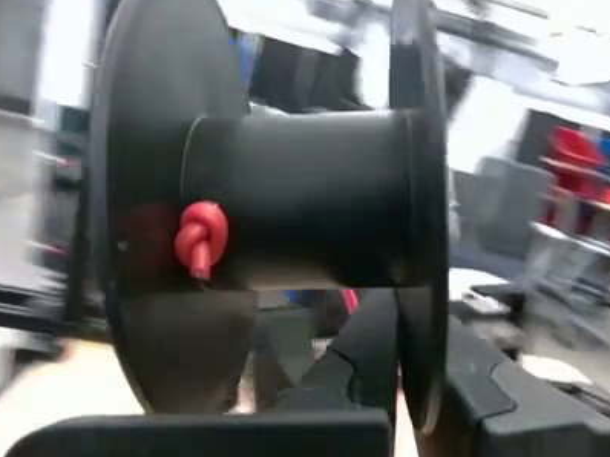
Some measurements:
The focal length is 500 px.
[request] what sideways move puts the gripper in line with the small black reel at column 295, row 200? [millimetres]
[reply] For the small black reel at column 295, row 200: 21 millimetres left.
